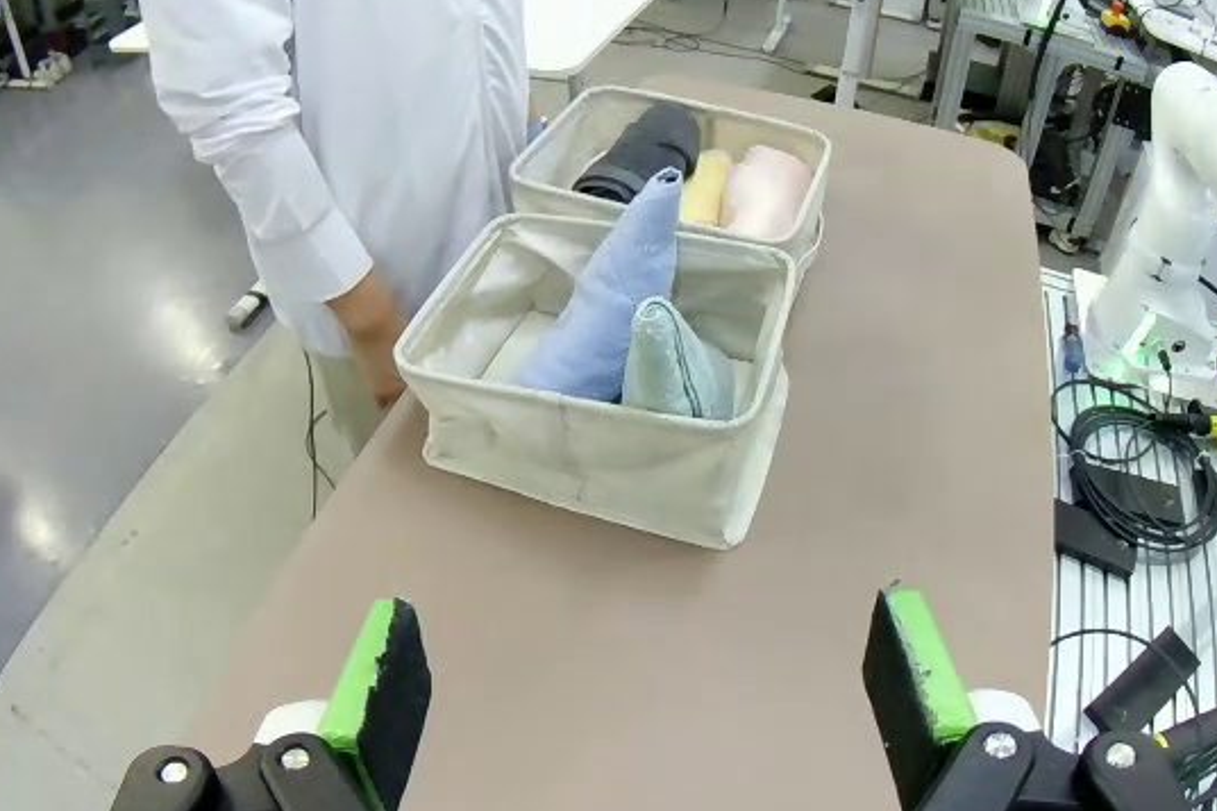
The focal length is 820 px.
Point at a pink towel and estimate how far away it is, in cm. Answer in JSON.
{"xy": [768, 185], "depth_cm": 81.2}
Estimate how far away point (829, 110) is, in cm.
114.9
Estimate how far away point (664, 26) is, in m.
3.824
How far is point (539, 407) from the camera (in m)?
0.578
